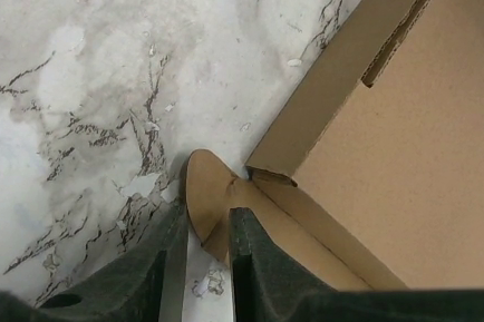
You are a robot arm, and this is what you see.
Along the gripper's pointing direction, how far is the fingertip plane from the box at (423, 149) (cm)? No need to be exact.
about 2cm
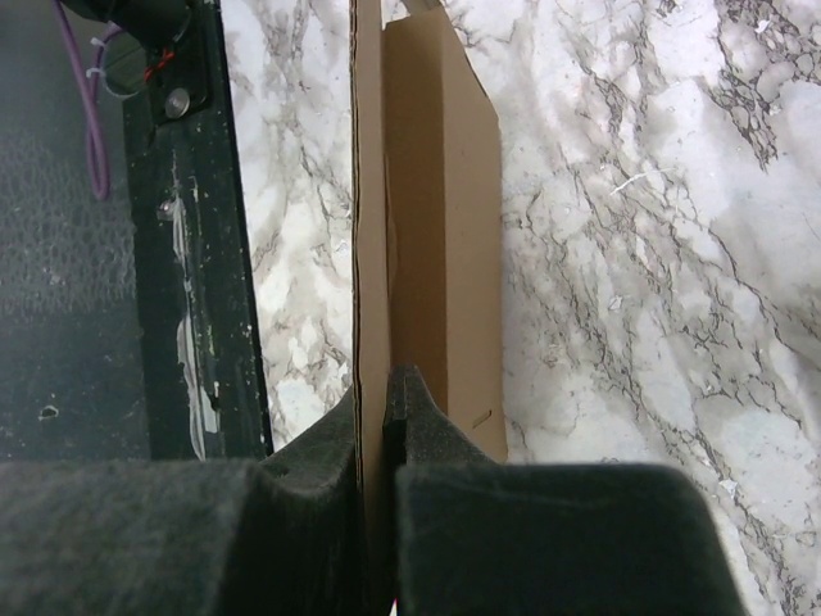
Along the gripper's pointing direction, how far is the fingertip plane from the cardboard at (429, 221) (cm)? No need to be exact.
about 7cm
